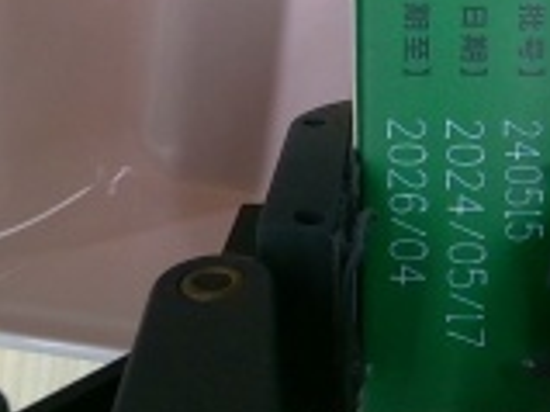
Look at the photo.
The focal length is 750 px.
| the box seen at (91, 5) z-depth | 9.0 in |
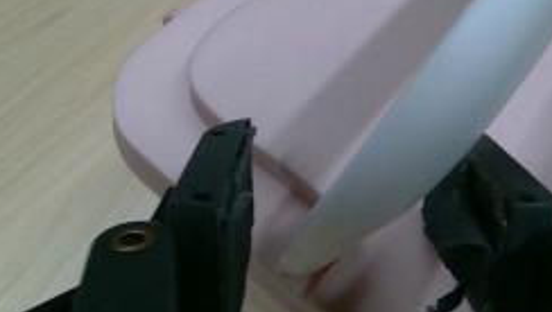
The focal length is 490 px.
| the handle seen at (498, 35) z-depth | 2.7 in |
